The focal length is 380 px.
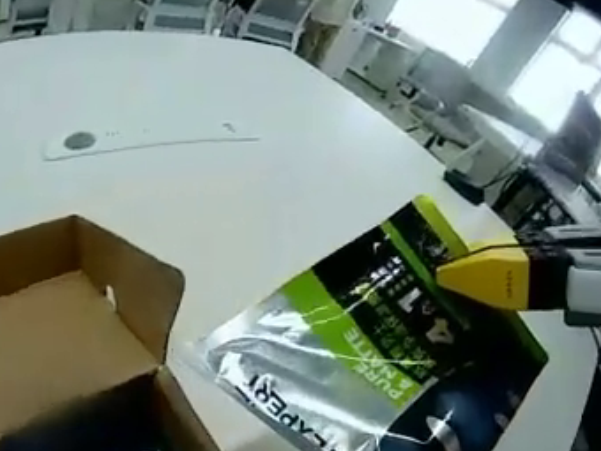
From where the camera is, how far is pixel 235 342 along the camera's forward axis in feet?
0.468

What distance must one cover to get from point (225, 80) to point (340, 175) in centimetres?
32.9

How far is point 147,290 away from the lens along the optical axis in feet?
0.514

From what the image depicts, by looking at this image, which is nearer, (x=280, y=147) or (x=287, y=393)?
(x=287, y=393)

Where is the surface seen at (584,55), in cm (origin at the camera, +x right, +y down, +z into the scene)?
(307.6, -218.2, 304.2)

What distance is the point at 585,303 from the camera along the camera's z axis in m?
0.124

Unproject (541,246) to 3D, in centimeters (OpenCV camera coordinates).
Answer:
(11.7, 0.6, 15.5)

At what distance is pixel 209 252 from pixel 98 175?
0.155 meters

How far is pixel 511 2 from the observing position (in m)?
3.483

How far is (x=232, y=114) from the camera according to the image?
22.18 inches

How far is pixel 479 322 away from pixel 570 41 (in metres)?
4.771

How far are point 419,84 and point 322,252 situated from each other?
4.333 metres

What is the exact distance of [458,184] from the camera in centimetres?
69.4

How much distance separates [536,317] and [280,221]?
1.299 feet

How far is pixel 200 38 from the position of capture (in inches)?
35.48

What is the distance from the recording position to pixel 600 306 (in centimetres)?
12.0

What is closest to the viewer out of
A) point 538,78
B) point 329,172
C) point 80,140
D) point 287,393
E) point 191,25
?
point 287,393

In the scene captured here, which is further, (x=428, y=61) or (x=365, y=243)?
(x=428, y=61)

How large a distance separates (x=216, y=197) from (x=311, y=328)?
263mm

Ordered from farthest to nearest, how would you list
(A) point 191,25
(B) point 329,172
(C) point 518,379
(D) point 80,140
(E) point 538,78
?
(E) point 538,78
(A) point 191,25
(B) point 329,172
(D) point 80,140
(C) point 518,379

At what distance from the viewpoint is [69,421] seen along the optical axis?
0.110 metres

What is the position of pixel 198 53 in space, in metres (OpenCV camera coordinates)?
(-0.236, -0.398, 0.768)

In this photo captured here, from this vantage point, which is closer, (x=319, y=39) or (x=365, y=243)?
(x=365, y=243)
